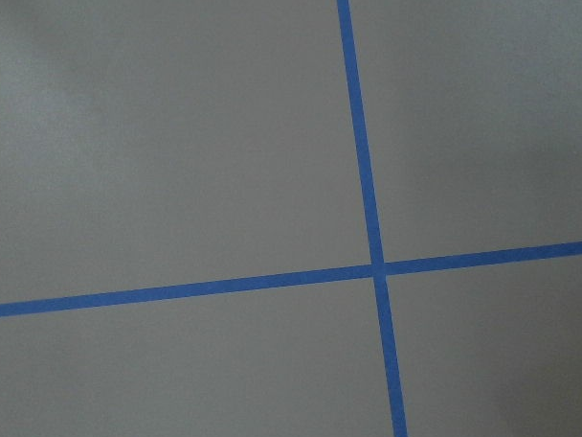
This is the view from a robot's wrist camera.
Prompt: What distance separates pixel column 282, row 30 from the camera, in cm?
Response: 37.9

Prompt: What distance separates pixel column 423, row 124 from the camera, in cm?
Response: 36.2

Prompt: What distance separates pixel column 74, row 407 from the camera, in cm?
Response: 34.1

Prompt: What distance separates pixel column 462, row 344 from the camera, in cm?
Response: 33.6

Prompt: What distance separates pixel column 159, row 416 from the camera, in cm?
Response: 33.7

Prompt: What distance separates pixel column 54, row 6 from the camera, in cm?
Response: 39.1

